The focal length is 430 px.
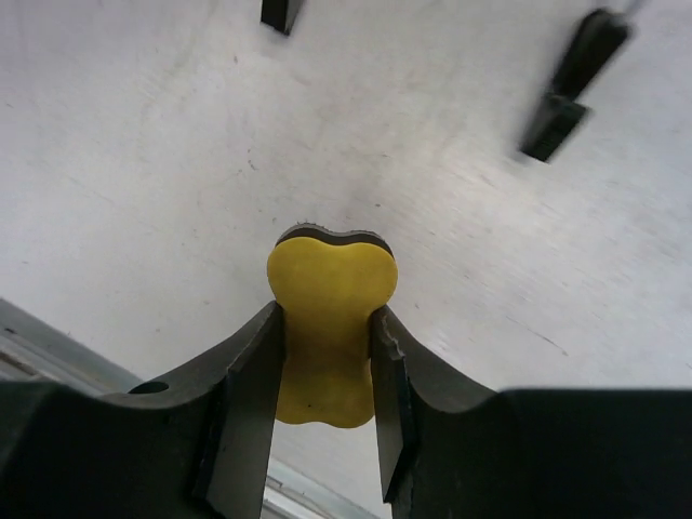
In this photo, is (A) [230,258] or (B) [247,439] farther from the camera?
(A) [230,258]

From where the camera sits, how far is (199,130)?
0.236m

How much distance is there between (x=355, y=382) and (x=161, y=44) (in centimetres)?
20.9

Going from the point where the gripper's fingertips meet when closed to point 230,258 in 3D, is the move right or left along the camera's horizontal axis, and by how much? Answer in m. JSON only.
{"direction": "left", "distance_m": 0.061}

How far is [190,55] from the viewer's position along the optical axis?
22.8cm

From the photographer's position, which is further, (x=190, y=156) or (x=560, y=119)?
(x=190, y=156)

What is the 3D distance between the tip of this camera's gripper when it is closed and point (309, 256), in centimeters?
3.1

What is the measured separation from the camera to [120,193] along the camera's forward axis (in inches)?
9.69

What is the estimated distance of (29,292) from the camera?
0.263m

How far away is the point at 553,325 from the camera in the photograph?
0.241m

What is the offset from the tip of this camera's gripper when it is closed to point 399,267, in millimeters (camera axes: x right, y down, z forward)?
(37, -16, 92)

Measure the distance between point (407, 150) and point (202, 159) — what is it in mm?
114

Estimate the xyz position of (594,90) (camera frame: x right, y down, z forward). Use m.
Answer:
(0.128, -0.091, 0.216)

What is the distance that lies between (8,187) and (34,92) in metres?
0.059

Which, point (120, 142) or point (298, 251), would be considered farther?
point (120, 142)

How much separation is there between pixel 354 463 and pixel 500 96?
0.760ft

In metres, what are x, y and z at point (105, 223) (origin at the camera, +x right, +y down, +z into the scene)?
(-0.144, -0.025, 0.250)

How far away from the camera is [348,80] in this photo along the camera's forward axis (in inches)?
8.84

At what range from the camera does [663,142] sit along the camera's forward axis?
218mm

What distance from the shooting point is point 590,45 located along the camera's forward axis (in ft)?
0.630

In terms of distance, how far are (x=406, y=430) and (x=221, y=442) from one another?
0.105ft

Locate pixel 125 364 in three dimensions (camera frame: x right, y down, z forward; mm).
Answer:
(-140, 63, 268)

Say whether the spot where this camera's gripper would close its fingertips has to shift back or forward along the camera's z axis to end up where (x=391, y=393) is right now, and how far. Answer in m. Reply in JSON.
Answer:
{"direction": "back", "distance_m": 0.064}

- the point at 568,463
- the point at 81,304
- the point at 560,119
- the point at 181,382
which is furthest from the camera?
the point at 81,304

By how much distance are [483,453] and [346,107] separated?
0.213 meters

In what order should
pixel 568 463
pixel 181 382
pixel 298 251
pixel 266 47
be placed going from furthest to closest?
pixel 266 47 > pixel 298 251 > pixel 181 382 > pixel 568 463

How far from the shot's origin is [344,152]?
9.13 inches
